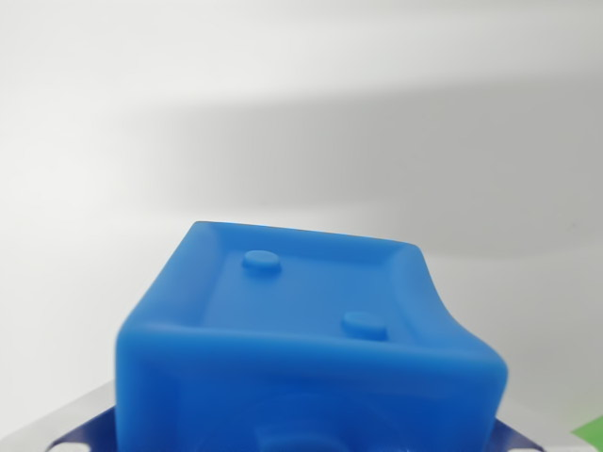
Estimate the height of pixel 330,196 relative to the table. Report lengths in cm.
It's 0.0 centimeters up.
